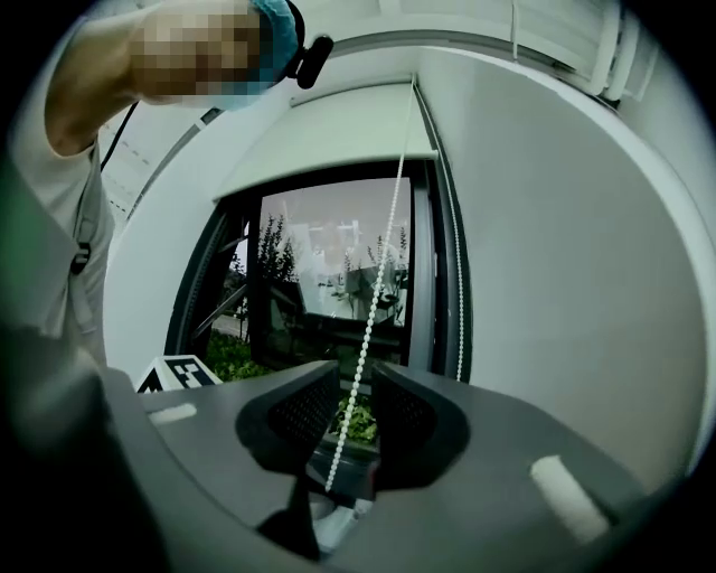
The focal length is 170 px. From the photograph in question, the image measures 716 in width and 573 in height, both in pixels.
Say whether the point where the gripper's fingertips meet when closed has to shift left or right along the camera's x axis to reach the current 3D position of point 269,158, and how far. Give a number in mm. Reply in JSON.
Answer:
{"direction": "left", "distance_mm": 290}

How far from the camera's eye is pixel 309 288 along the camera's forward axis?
59.6cm

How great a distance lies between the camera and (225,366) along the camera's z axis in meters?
0.605

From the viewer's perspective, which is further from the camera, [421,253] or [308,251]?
[308,251]

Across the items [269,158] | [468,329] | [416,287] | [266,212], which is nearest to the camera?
[468,329]

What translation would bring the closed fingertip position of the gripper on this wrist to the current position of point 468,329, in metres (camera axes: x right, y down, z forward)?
(0.151, 0.009, 0.094)

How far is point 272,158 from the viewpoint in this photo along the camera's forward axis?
431 millimetres

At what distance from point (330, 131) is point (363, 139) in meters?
0.145

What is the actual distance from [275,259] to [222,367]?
1.834 ft

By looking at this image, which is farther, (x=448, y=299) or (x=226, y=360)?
(x=226, y=360)

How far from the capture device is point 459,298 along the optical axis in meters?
0.218

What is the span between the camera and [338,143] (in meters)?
0.379

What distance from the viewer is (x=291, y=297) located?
60.9 cm

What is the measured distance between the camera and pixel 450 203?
27.4 centimetres

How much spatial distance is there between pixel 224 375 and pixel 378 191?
3.169 feet

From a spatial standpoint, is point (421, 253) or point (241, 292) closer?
point (421, 253)

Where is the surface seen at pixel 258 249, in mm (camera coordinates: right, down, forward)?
(-404, -135, 607)

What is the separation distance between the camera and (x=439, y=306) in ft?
0.861

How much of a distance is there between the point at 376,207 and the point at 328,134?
0.913 feet

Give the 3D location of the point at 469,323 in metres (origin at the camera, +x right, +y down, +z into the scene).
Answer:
(0.146, 0.055, 0.202)

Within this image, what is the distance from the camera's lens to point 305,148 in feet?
1.331

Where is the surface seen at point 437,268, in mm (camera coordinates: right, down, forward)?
(140, -27, 290)

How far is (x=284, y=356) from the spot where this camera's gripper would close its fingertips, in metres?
0.655

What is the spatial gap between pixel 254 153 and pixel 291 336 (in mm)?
724

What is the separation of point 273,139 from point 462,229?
736 millimetres

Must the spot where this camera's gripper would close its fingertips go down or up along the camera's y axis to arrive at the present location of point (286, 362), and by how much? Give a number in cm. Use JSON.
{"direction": "down", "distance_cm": 27.4}

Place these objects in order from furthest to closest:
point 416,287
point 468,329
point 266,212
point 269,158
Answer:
point 266,212, point 269,158, point 416,287, point 468,329
